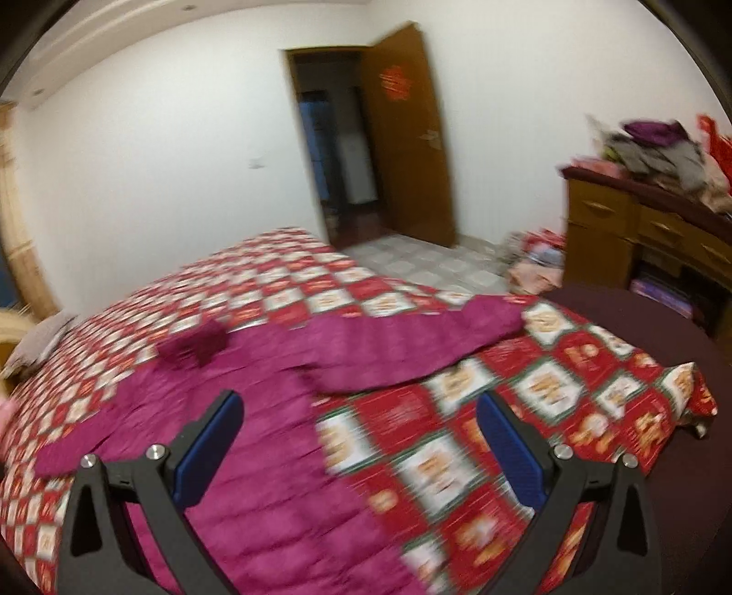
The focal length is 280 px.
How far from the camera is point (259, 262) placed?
96.9cm

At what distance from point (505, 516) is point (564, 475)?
0.682 ft

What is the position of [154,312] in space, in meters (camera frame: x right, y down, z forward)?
(-0.731, 0.002, 0.818)

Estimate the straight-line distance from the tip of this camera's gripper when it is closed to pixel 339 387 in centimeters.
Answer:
25.1

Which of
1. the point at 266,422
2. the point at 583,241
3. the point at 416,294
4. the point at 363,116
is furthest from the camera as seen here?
the point at 363,116

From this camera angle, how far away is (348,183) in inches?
157.45

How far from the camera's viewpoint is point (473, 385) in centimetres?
31.9

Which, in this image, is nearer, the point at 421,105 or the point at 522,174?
the point at 522,174

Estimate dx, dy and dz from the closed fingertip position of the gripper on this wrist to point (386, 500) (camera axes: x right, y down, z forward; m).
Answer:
(0.028, 0.155, 0.109)

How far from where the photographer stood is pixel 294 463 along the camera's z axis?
27.9cm

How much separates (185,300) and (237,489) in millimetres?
786

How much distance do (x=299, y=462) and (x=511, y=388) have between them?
0.874ft

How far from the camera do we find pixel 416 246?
2.494m

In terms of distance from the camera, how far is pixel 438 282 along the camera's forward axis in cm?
182.7

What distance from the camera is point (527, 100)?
1048 mm

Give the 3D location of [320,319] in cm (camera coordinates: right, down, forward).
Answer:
(-6.5, 1.3, 48.5)

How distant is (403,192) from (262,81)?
1699mm

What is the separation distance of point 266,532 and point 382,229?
3211 millimetres

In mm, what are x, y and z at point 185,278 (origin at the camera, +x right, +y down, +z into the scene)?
(-773, -150, 1083)

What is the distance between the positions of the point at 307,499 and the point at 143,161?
243.5 centimetres

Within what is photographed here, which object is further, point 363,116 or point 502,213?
point 363,116

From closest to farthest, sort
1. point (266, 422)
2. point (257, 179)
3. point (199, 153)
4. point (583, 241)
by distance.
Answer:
point (266, 422) < point (583, 241) < point (199, 153) < point (257, 179)

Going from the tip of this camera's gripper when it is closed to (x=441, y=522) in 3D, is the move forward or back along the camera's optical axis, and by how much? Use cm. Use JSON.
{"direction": "forward", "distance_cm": 7.6}

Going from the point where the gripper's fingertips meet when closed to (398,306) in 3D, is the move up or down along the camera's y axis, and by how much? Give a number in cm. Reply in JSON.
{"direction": "up", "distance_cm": 4.6}

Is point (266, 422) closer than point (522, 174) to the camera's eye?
Yes

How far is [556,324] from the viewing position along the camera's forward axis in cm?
35.5

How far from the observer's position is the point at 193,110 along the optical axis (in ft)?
4.881
